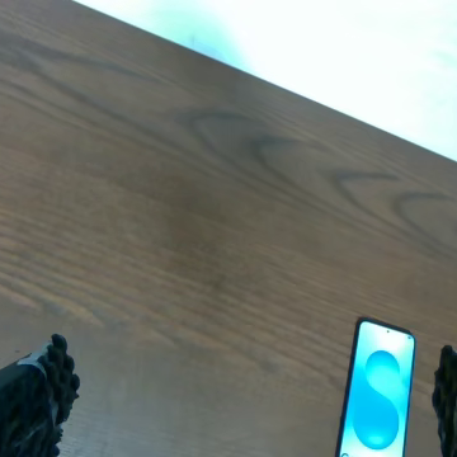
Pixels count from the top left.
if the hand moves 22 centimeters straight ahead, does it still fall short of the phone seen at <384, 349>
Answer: yep
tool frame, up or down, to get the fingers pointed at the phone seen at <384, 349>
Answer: down
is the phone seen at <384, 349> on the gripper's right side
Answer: yep
